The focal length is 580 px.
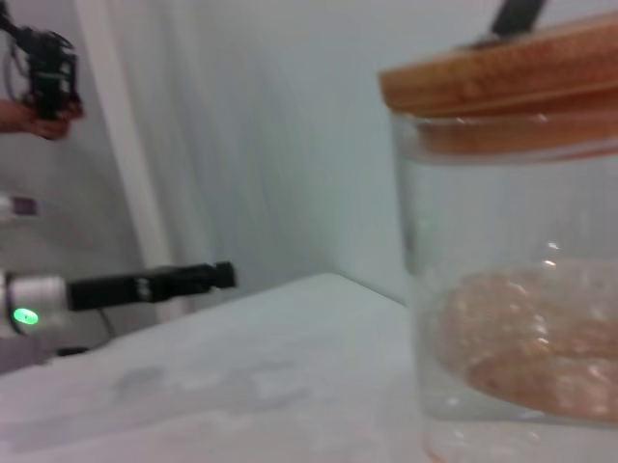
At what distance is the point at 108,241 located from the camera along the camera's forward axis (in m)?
1.797

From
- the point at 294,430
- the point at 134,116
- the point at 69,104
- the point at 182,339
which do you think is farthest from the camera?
the point at 134,116

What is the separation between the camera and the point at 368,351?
724 millimetres

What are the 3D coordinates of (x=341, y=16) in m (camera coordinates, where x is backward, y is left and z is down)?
(-0.776, -0.034, -0.286)

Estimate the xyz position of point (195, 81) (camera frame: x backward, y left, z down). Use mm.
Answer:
(-1260, 257, -326)

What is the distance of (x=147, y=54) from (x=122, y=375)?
3.170ft

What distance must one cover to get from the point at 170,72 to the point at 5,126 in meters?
0.389

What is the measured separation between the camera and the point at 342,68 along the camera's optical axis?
811mm

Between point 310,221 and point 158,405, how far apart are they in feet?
1.424

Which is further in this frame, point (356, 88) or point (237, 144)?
point (237, 144)

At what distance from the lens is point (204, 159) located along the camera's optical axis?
4.388 feet

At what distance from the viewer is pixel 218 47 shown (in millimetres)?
1121

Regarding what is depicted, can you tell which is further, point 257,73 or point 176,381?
point 257,73

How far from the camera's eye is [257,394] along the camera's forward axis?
0.665 meters

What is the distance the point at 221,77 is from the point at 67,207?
2.726ft

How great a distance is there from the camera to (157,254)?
1.820m

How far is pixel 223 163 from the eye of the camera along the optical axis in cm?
125.3
